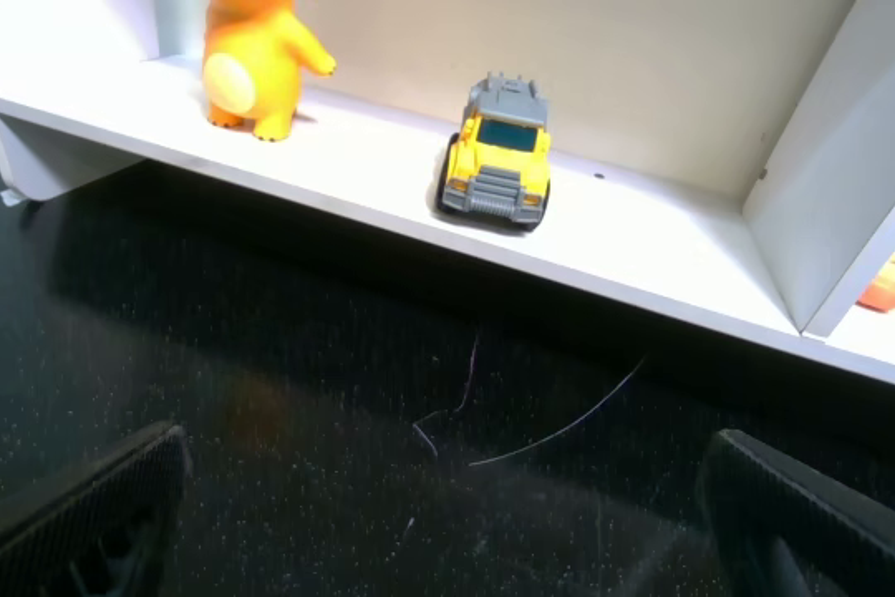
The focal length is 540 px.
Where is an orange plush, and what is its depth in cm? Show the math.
Pixel: (264, 43)
Endpoints: (204, 70), (333, 70)
Span in pixels = 333 - 204 = 129 px
True span ≈ 8.5 cm
Depth = focal length · true span / span in pixels = 540 · 8.5 / 129 = 35.6 cm
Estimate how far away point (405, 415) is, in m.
0.31
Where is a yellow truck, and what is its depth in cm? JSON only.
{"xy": [496, 166], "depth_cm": 28.7}
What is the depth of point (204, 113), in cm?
40.0
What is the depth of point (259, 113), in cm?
36.5
